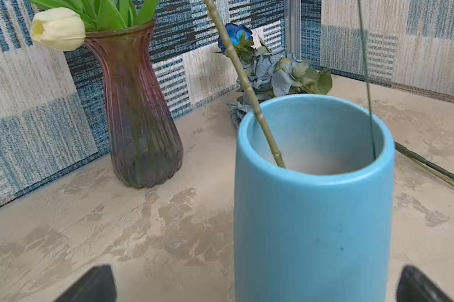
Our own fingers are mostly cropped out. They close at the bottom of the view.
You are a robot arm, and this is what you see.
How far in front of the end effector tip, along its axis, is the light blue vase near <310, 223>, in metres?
The light blue vase near <310, 223> is 0.024 metres ahead.
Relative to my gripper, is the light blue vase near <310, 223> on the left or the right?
The light blue vase near <310, 223>? right.
